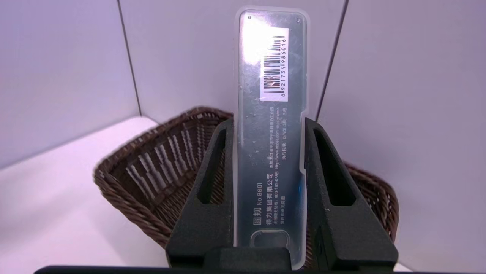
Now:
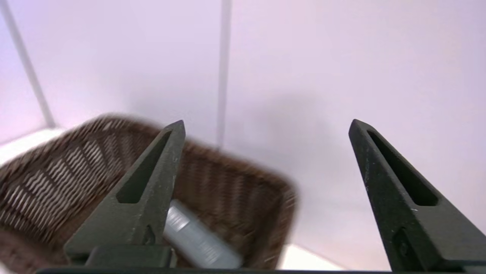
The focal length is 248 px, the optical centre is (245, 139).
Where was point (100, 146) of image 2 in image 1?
[193, 135]
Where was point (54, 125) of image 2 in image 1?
[141, 113]
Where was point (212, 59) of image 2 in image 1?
[317, 56]
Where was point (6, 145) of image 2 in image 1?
[108, 129]
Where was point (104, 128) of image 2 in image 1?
[197, 119]
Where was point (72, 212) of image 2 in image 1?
[168, 192]
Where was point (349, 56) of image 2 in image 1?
out of view
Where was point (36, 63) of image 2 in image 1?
[136, 58]
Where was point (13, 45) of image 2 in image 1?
[121, 43]
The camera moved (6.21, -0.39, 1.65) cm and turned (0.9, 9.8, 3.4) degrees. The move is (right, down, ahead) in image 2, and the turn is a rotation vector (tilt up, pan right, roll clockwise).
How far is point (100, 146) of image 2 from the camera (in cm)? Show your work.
Match in image 1: (193, 135)
Lens distortion: small
With the camera's turn undone = (193, 135) rotated by (-0.9, -9.8, -3.4) degrees = (147, 143)
Parallax in x = 147 - 100 = 47 px
Pixels from centre = 147 - 245 = -98 px
Depth = (focal length * move right - pixels from centre * move ahead) / parallax = (248 * 6.21 - (-98) * 1.65) / 47 = (1540.08 - (-161.7)) / 47 = 1701.78 / 47 = 36.2 cm
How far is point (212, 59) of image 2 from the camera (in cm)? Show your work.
Match in image 1: (317, 56)
Lens distortion: small
With the camera's turn undone = (317, 56) rotated by (-0.9, -9.8, -3.4) degrees = (268, 60)
Parallax in x = 268 - 212 = 56 px
Pixels from centre = 268 - 245 = 23 px
Depth = (focal length * move right - pixels from centre * move ahead) / parallax = (248 * 6.21 - 23 * 1.65) / 56 = (1540.08 - 37.95) / 56 = 1502.13 / 56 = 26.8 cm
